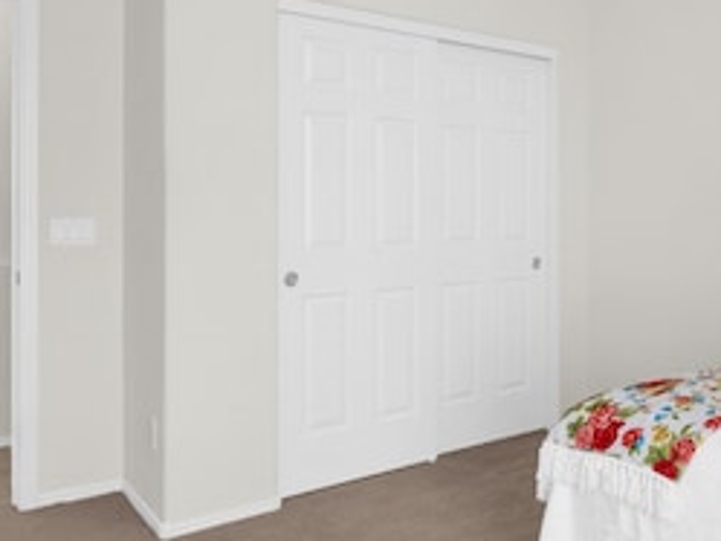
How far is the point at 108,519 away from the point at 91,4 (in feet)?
6.65

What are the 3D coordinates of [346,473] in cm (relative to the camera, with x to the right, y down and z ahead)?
(-2, 86, 363)

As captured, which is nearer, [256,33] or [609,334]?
[256,33]

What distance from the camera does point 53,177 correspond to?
11.7 ft

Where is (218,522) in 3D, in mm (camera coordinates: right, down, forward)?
(-470, 922, 3290)

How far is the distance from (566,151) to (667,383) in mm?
2205

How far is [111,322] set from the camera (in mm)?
3706

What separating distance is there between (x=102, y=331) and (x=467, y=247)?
61.9 inches

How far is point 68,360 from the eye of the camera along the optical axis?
3650mm

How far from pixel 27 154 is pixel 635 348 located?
2.78m

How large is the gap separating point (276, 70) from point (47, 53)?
0.90m

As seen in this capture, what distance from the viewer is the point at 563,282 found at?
412 cm

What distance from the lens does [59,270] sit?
3609mm

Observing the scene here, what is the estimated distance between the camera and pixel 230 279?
3.27 metres

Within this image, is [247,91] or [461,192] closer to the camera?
[247,91]

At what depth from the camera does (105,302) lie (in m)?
3.69

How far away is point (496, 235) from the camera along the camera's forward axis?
3962 mm

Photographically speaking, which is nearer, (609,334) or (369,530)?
(369,530)

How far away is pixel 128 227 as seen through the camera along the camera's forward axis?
142 inches

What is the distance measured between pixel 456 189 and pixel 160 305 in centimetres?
140

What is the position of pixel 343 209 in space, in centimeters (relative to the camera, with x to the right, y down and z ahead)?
(-4, -27, 356)
